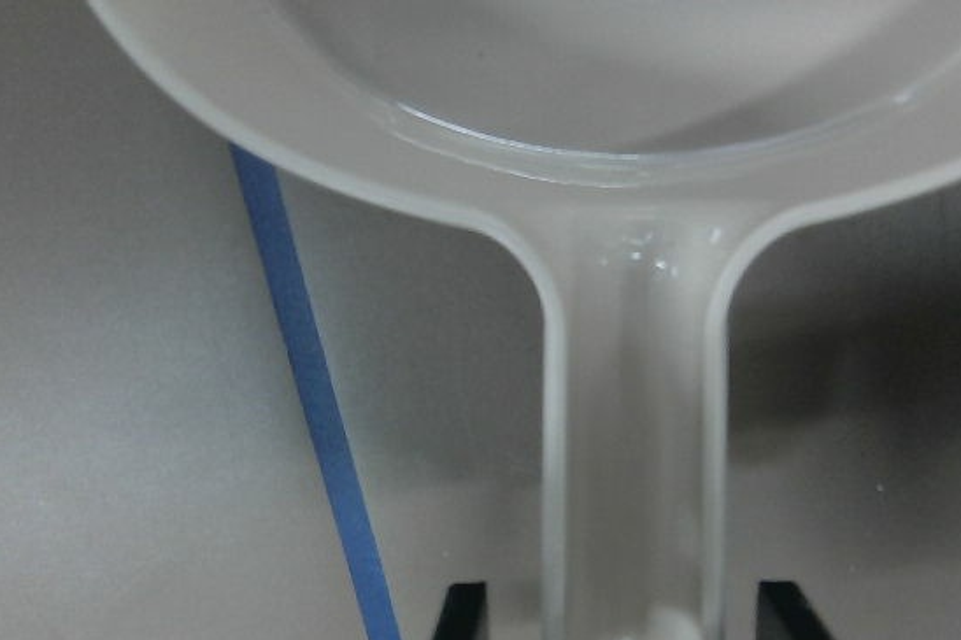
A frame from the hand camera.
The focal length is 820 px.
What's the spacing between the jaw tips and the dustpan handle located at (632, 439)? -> ~3.5 cm
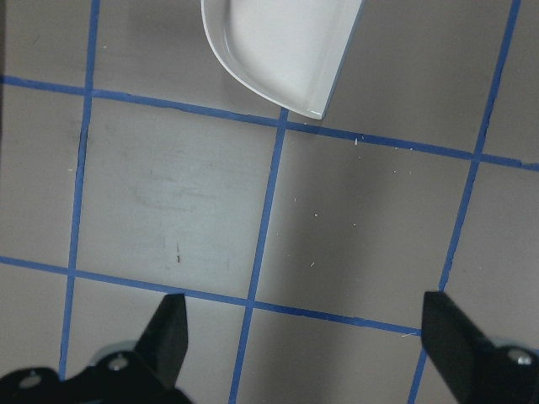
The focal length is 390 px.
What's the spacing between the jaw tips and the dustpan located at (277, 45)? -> ~37.1 cm
